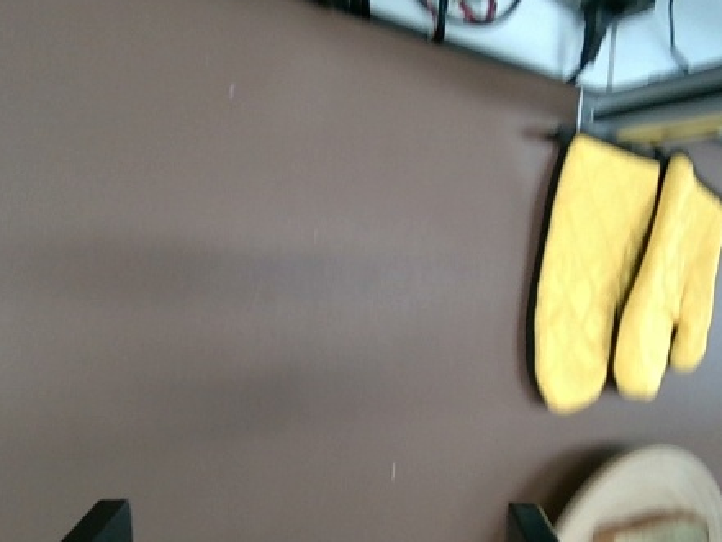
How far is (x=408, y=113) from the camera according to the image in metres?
0.459

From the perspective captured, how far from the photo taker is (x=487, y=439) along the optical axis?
50.4cm

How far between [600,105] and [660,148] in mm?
83

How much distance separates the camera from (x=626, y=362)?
0.555 metres

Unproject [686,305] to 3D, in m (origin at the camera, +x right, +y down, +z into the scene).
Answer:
(0.313, 0.033, 0.606)

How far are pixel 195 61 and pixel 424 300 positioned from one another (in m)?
0.224

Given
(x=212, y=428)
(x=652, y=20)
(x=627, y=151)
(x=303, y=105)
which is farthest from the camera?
(x=652, y=20)

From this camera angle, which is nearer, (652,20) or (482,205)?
(482,205)

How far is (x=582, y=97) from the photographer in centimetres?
55.2

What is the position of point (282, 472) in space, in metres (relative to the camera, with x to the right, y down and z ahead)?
(-0.051, 0.132, 0.408)

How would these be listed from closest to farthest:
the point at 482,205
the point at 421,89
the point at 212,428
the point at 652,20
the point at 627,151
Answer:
the point at 212,428
the point at 421,89
the point at 482,205
the point at 627,151
the point at 652,20

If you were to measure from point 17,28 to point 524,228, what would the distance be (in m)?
0.377

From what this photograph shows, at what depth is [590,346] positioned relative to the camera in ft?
1.765

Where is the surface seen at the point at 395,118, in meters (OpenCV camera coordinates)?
(0.024, -0.107, 0.453)

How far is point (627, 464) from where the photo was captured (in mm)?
596

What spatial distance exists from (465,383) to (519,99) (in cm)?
23.2

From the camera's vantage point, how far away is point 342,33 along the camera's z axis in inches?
16.91

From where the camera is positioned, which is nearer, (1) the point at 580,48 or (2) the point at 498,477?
(2) the point at 498,477

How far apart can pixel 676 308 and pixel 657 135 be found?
0.176 m

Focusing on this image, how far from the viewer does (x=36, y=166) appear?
1.091 ft

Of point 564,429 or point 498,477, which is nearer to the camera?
point 498,477

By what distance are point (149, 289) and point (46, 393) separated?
0.256ft

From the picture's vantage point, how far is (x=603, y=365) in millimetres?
548
